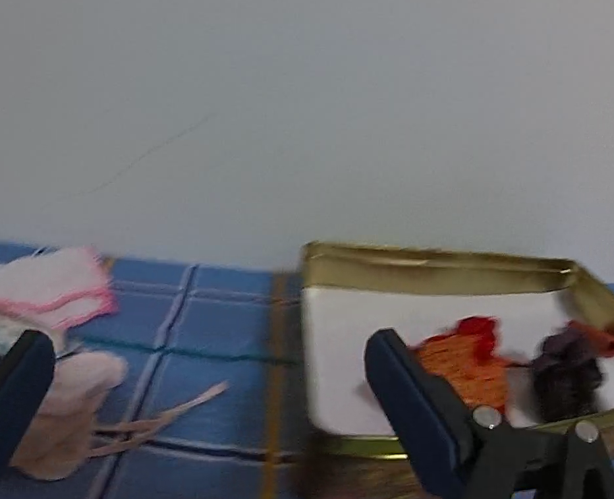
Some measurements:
Which of the point at (171, 337) and the point at (274, 221) is at the front, depth-wise?
The point at (171, 337)

Of the point at (31, 116) and the point at (190, 443), which lies nearer to the camera?
The point at (190, 443)

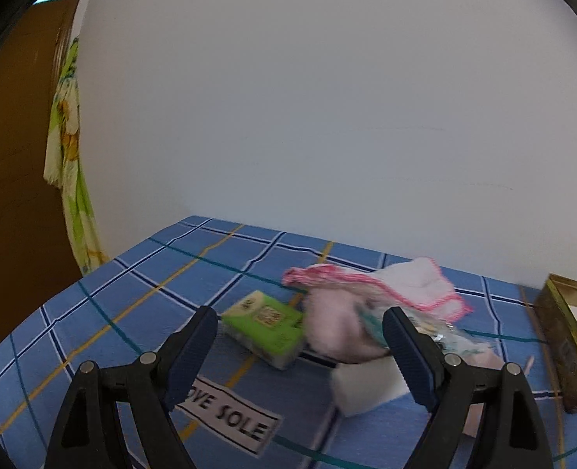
Which of the point at (378, 441) and the point at (479, 151) is at the front, depth-wise?
The point at (378, 441)

Of the point at (203, 339) and the point at (276, 41), which lies nearer to the camera?
The point at (203, 339)

